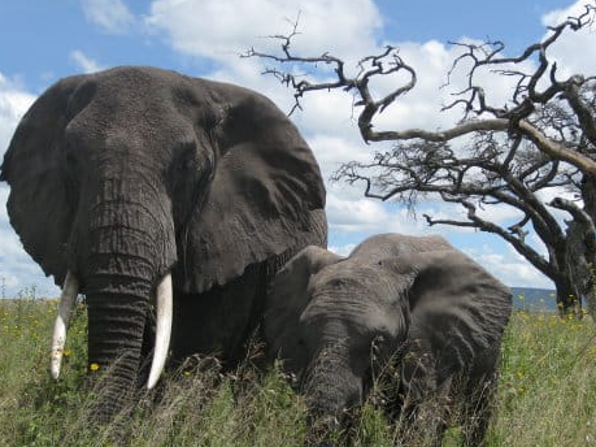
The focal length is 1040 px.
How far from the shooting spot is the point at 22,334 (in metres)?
11.3

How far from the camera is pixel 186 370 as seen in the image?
27.7 feet

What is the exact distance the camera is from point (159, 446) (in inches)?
243

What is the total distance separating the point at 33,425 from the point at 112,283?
171cm

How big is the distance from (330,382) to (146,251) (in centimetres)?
197

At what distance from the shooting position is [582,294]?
20442 millimetres

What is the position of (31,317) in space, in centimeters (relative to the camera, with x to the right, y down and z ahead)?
(-331, 117, 1312)

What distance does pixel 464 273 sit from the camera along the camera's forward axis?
7.01 meters

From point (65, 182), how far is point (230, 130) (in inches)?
60.2

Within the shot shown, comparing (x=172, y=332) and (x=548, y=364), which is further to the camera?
(x=548, y=364)

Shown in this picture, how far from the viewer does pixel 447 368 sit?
22.0 feet

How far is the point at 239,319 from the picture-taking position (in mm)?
8625

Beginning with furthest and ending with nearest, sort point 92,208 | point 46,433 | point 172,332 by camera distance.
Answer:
1. point 172,332
2. point 92,208
3. point 46,433

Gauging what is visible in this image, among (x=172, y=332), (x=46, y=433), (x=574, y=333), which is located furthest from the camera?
(x=574, y=333)

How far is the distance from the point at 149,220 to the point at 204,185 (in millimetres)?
1173

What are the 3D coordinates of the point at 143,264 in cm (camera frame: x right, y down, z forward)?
(-105, 28, 716)

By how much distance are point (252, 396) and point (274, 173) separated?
2.19 meters

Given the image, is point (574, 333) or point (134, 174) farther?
point (574, 333)

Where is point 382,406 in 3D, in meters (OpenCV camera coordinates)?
(0.50, 1.09, 6.19)

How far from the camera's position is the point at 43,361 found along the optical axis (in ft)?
24.8

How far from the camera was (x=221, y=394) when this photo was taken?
801 cm

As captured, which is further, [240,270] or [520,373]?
[520,373]

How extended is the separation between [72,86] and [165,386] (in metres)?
2.52
